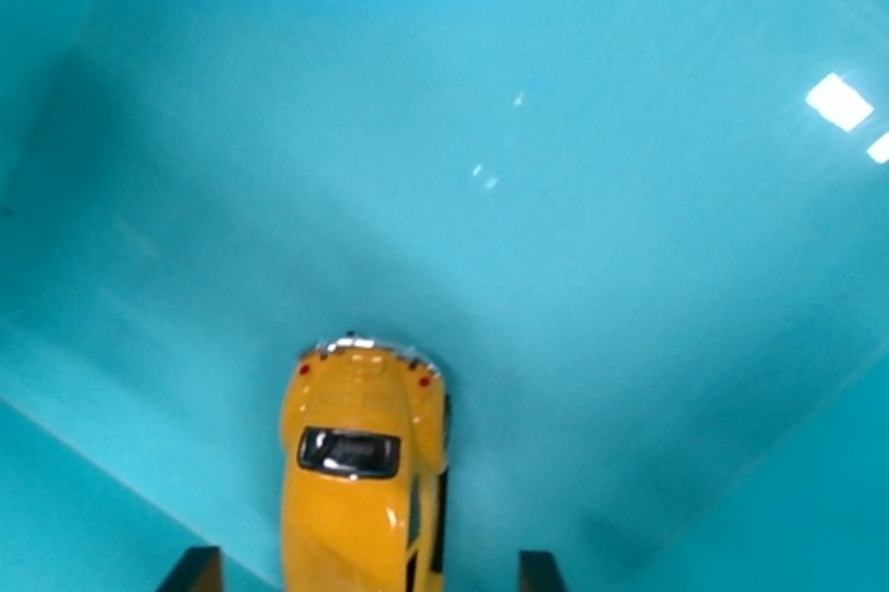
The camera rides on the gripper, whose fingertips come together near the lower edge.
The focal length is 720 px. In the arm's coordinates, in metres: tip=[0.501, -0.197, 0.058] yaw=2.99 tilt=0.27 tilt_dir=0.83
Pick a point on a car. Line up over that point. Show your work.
Car: at (364, 507)
Going straight down, the gripper lands at: (398, 505)
Offset right in the image ≈ -0.009 m
Offset up in the image ≈ 0.000 m
Image right, in the arm's axes = (cos(yaw), sin(yaw)) = (cos(2.99), sin(2.99)) = (-0.989, 0.151)
Image up, in the arm's axes = (-sin(yaw), cos(yaw)) = (-0.151, -0.989)
Move = offset right × image right + offset up × image up = -0.009 × (-0.989, 0.151) + 0.000 × (-0.151, -0.989) = (0.009, -0.001) m
Target = tip + move = (0.501, -0.197) + (0.009, -0.001) = (0.510, -0.198) m
Distance to move = √(0.009² + (-0.001)²) = 0.009 m
Lined up before moving (within 0.02 m)? 0.009 < 0.02, so yes
